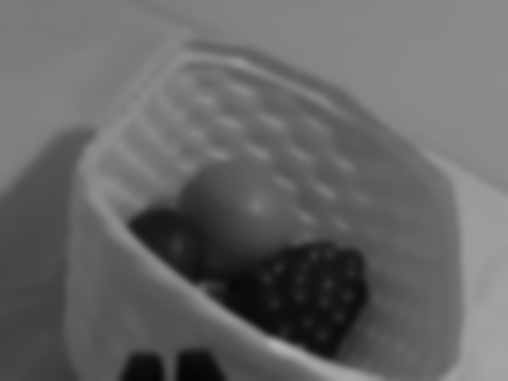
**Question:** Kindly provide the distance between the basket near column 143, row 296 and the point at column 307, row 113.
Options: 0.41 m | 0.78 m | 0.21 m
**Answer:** 0.21 m

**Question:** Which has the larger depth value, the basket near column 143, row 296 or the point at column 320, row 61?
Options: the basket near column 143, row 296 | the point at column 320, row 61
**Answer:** the point at column 320, row 61

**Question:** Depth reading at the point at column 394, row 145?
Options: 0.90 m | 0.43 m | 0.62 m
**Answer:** 0.43 m

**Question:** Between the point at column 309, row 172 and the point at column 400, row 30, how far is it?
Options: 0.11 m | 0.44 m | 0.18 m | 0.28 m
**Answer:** 0.28 m

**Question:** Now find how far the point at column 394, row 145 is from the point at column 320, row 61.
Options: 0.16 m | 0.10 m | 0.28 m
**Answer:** 0.28 m

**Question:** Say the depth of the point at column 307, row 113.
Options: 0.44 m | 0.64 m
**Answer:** 0.44 m

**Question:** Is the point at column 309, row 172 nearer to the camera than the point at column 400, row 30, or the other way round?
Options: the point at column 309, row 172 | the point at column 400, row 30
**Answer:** the point at column 309, row 172

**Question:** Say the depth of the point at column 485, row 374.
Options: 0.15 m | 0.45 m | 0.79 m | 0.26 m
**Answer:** 0.45 m

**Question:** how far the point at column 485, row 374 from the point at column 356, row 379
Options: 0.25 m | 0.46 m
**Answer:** 0.25 m

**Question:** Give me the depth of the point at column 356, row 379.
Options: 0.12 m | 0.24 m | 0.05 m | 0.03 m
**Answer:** 0.24 m

